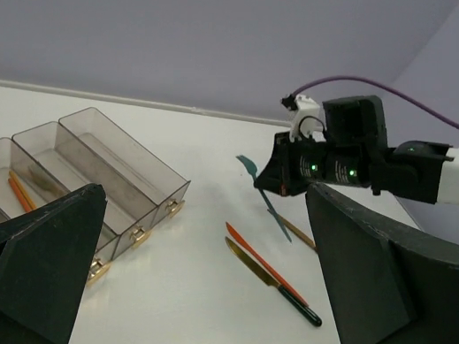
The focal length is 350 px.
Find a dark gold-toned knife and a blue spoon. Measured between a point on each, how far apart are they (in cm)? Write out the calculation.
Dark gold-toned knife: at (252, 264), depth: about 55.9 cm
Blue spoon: at (249, 165), depth: about 72.8 cm
Gap across the image: about 15.4 cm
Depth gap = 72.8 - 55.9 = 16.9 cm
Straight-line distance = sqrt(gap across the image^2 + depth gap^2) = sqrt(15.4^2 + 16.9^2) = 22.9 cm
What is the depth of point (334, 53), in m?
0.870
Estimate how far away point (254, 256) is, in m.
0.576
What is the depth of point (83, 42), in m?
0.680
